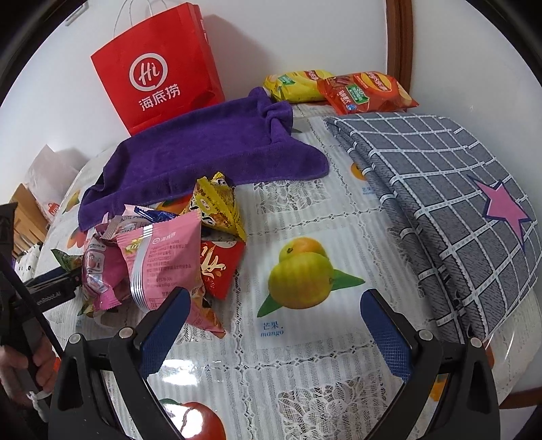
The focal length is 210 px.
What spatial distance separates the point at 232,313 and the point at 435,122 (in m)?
0.408

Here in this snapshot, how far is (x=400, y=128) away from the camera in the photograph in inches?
9.28

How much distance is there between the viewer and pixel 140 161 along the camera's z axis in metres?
0.324

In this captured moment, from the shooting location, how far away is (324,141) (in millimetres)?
271

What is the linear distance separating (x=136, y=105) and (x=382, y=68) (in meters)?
0.635

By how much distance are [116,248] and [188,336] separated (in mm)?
101

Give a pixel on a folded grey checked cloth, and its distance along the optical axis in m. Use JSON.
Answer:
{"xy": [440, 190], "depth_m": 0.161}

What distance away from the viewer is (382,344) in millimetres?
77

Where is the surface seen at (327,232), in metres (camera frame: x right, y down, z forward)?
(0.047, 0.002, 0.186)

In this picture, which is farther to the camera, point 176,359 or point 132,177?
point 132,177

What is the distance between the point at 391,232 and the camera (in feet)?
0.577

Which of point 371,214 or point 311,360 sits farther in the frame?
point 371,214

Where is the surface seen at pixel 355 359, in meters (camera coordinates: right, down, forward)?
(0.058, 0.093, 0.121)

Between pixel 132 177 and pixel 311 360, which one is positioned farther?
pixel 132 177

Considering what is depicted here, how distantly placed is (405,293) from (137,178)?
398 millimetres

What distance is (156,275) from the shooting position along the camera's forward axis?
0.365 feet

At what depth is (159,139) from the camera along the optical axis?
34.8cm

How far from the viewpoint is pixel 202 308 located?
133mm
